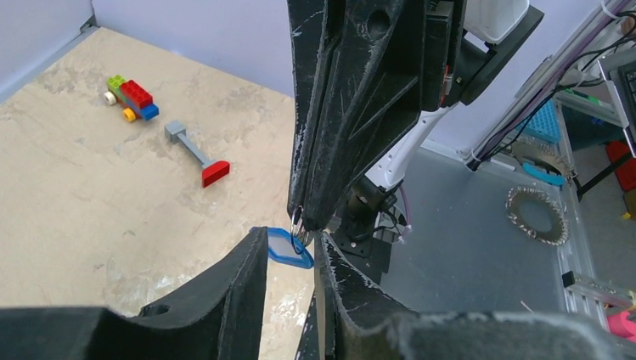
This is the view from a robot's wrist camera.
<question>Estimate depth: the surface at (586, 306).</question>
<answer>0.768 m</answer>
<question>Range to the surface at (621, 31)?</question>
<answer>0.628 m</answer>
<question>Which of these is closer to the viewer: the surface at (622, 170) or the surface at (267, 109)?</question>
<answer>the surface at (267, 109)</answer>
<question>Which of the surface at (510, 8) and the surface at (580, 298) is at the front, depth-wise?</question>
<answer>the surface at (510, 8)</answer>
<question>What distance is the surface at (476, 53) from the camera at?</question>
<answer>0.430 m</answer>
